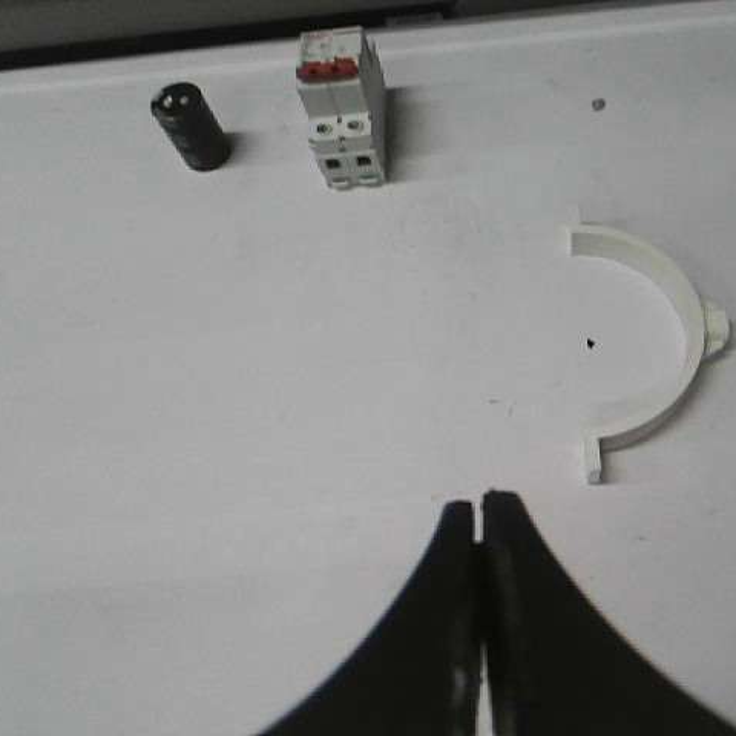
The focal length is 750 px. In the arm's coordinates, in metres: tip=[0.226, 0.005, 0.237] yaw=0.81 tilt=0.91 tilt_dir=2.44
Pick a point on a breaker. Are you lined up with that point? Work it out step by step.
Breaker: at (338, 72)
Where the gripper would land if it went straight down: (542, 718)
Offset right in the picture ≈ -0.085 m
Offset up in the picture ≈ 0.300 m
Picture right, in the arm's axes = (cos(yaw), sin(yaw)) = (cos(0.81), sin(0.81)) = (0.689, 0.724)
Picture up, in the arm's axes = (-sin(yaw), cos(yaw)) = (-0.724, 0.689)
Move = offset right × picture right + offset up × picture up = -0.085 × (0.689, 0.724) + 0.300 × (-0.724, 0.689) = (-0.276, 0.145) m
New position = tip + move = (0.226, 0.005) + (-0.276, 0.145) = (-0.050, 0.150) m
Length of the move = √((-0.276)² + 0.145²) = 0.312 m
Lined up (within 0.02 m)? 0.312 ≥ 0.02, so no
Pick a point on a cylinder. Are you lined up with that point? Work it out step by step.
Cylinder: at (181, 111)
Where the gripper would land if it went straight down: (542, 718)
Offset right in the picture ≈ -0.183 m
Offset up in the picture ≈ 0.310 m
Picture right, in the arm's axes = (cos(yaw), sin(yaw)) = (cos(0.81), sin(0.81)) = (0.689, 0.724)
Picture up, in the arm's axes = (-sin(yaw), cos(yaw)) = (-0.724, 0.689)
Move = offset right × picture right + offset up × picture up = -0.183 × (0.689, 0.724) + 0.310 × (-0.724, 0.689) = (-0.351, 0.081) m
New position = tip + move = (0.226, 0.005) + (-0.351, 0.081) = (-0.125, 0.086) m
Length of the move = √((-0.351)² + 0.081²) = 0.360 m
Lined up (within 0.02 m)? 0.360 ≥ 0.02, so no
